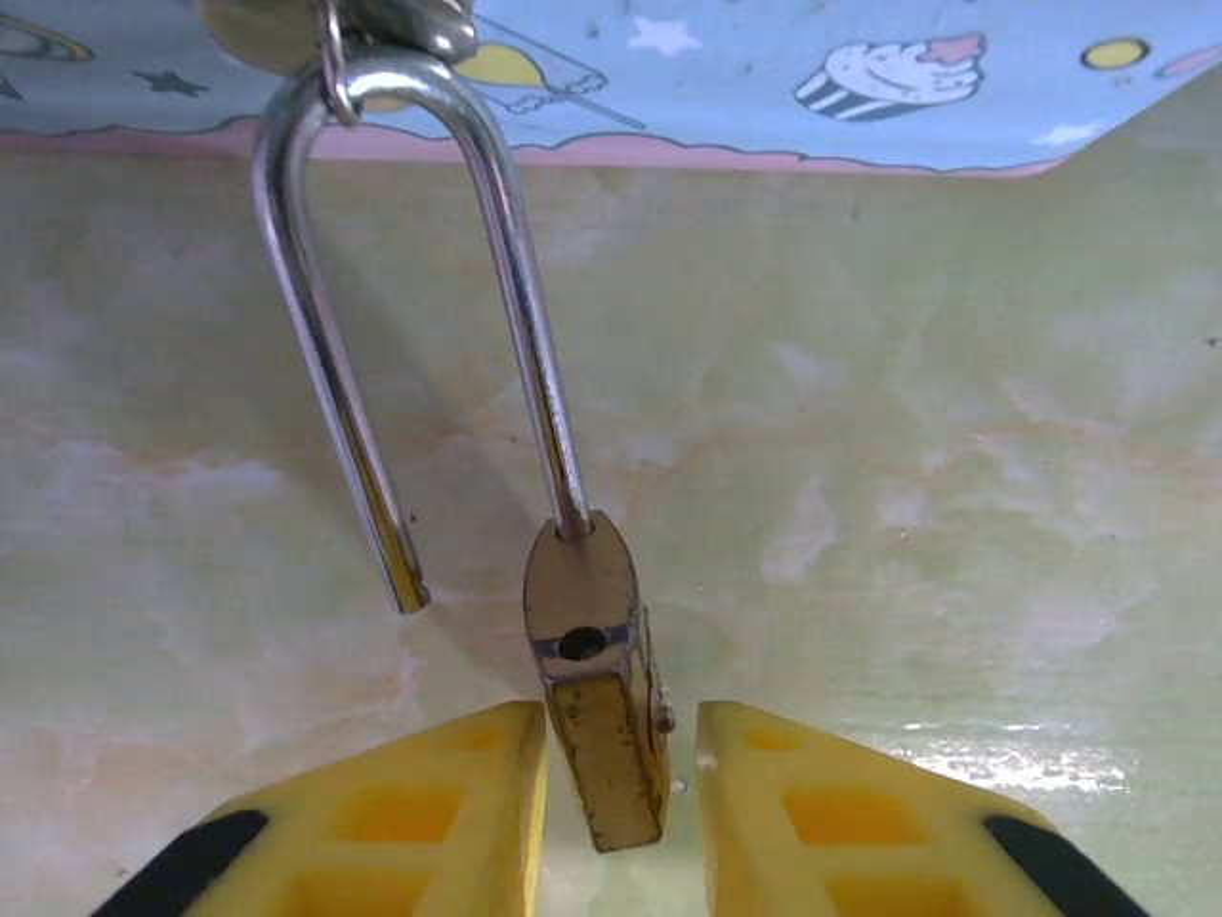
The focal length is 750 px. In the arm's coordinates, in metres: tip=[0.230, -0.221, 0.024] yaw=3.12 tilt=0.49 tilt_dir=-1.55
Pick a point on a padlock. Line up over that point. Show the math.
Padlock: at (608, 717)
Where the gripper would land: (619, 692)
Gap right in the picture ~ -0.001 m
Gap up in the picture ~ 0.002 m
Picture right, in the arm's axes = (cos(yaw), sin(yaw)) = (cos(3.12), sin(3.12)) = (-1.000, 0.022)
Picture up, in the arm's axes = (-sin(yaw), cos(yaw)) = (-0.022, -1.000)
Move = gap right * picture right + gap up * picture up = -0.001 * (-1.000, 0.022) + 0.002 * (-0.022, -1.000) = (0.001, -0.002) m
Target = tip + move = (0.230, -0.221) + (0.001, -0.002) = (0.231, -0.223) m
Distance to move = sqrt(0.001**2 + (-0.002)**2) = 0.002 m
Already lined up (within 0.02 m)? 0.002 < 0.02, so yes
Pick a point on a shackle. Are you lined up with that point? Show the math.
Shackle: at (363, 306)
Where the gripper would land: (619, 692)
Gap right in the picture ~ -0.037 m
Gap up in the picture ~ 0.051 m
Picture right, in the arm's axes = (cos(yaw), sin(yaw)) = (cos(3.12), sin(3.12)) = (-1.000, 0.022)
Picture up, in the arm's axes = (-sin(yaw), cos(yaw)) = (-0.022, -1.000)
Move = gap right * picture right + gap up * picture up = -0.037 * (-1.000, 0.022) + 0.051 * (-0.022, -1.000) = (0.036, -0.052) m
Target = tip + move = (0.230, -0.221) + (0.036, -0.052) = (0.266, -0.273) m
Distance to move = sqrt(0.036**2 + (-0.052)**2) = 0.063 m
Lined up (within 0.02 m)? 0.063 >= 0.02, so no
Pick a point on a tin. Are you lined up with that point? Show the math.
Tin: at (802, 65)
Where the gripper would land: (619, 692)
Gap right in the picture ~ 0.018 m
Gap up in the picture ~ 0.068 m
Picture right, in the arm's axes = (cos(yaw), sin(yaw)) = (cos(3.12), sin(3.12)) = (-1.000, 0.022)
Picture up, in the arm's axes = (-sin(yaw), cos(yaw)) = (-0.022, -1.000)
Move = gap right * picture right + gap up * picture up = 0.018 * (-1.000, 0.022) + 0.068 * (-0.022, -1.000) = (-0.019, -0.068) m
Target = tip + move = (0.230, -0.221) + (-0.019, -0.068) = (0.211, -0.289) m
Distance to move = sqrt((-0.019)**2 + (-0.068)**2) = 0.071 m
Lined up (within 0.02 m)? 0.071 >= 0.02, so no
